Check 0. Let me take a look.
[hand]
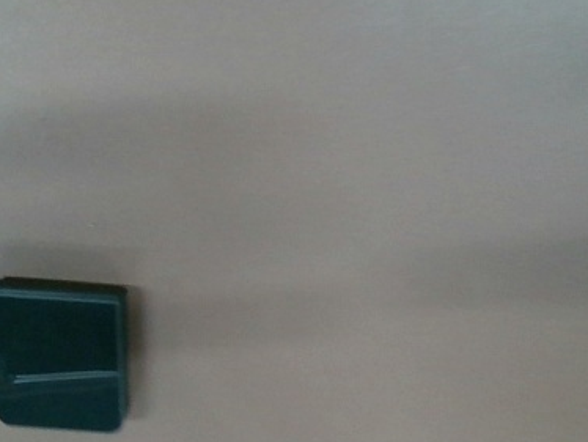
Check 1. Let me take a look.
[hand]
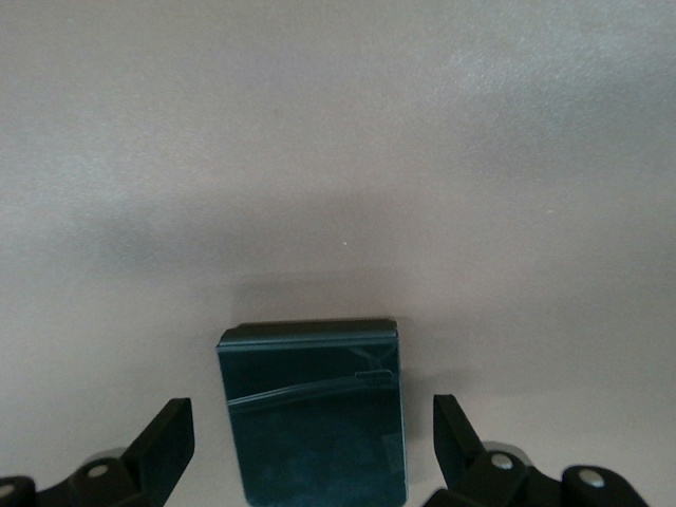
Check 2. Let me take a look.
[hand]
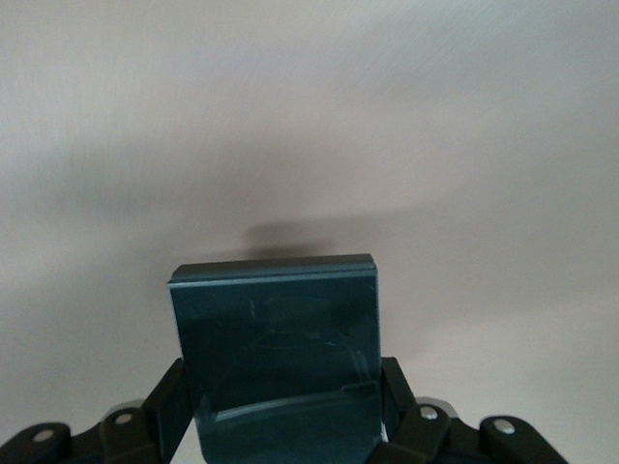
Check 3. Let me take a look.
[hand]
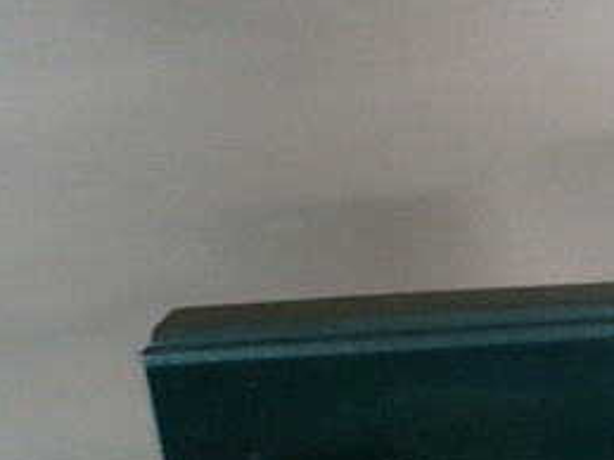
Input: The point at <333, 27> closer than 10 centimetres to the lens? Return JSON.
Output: {"value": false}
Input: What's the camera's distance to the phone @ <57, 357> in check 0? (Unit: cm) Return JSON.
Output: {"value_cm": 30.8}
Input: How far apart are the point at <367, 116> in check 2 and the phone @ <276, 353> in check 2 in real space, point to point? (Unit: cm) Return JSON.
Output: {"value_cm": 10.1}
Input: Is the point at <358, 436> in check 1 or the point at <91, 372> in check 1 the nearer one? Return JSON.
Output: {"value": "point at <358, 436> in check 1"}
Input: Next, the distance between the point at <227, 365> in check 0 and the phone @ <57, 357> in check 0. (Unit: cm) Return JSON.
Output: {"value_cm": 8.9}
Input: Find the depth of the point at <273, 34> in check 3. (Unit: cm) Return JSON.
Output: {"value_cm": 21.4}
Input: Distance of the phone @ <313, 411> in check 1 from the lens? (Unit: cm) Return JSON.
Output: {"value_cm": 15.5}
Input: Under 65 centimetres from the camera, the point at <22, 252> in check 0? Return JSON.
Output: {"value": true}
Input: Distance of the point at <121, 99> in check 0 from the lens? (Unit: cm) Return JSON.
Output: {"value_cm": 29.1}
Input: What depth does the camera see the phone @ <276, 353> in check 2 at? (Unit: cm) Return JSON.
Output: {"value_cm": 12.6}
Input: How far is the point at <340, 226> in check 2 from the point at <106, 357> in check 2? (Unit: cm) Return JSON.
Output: {"value_cm": 13.8}
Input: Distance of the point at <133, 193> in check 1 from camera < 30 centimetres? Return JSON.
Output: {"value": true}
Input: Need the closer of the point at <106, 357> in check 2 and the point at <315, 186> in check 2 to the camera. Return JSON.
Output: {"value": "point at <315, 186> in check 2"}
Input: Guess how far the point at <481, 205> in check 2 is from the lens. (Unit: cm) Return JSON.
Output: {"value_cm": 17.2}
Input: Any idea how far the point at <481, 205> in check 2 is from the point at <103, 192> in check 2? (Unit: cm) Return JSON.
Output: {"value_cm": 17.0}
